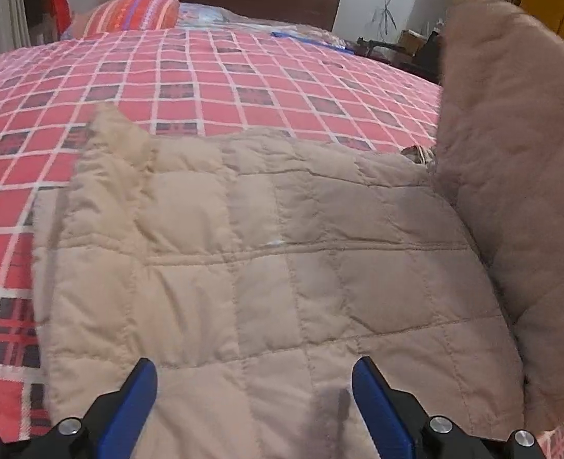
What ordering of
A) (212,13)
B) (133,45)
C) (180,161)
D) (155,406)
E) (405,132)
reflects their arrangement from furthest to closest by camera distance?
(212,13)
(133,45)
(405,132)
(180,161)
(155,406)

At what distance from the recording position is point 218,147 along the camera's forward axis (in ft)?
0.701

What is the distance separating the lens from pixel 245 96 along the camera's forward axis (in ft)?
1.210

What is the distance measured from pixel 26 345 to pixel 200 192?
0.140 meters

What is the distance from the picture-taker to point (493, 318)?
156 mm

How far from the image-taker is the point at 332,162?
0.747 feet

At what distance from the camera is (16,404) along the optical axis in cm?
10.8

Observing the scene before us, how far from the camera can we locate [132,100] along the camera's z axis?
1.060 feet

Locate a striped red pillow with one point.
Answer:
(135, 12)

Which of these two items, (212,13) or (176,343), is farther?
(212,13)

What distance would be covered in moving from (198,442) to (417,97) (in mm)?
662

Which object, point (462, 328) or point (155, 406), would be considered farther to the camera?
point (462, 328)

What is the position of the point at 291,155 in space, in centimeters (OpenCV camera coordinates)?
(0.7, -5.3, 22.3)

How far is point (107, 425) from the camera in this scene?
62 millimetres

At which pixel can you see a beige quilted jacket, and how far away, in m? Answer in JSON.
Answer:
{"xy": [255, 277], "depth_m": 0.147}

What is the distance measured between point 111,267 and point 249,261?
0.215ft

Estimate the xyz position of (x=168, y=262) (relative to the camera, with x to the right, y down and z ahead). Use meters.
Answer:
(-0.053, 0.015, 0.143)

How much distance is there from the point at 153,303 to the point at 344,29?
10.026 ft

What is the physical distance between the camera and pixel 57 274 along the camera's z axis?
0.108 metres
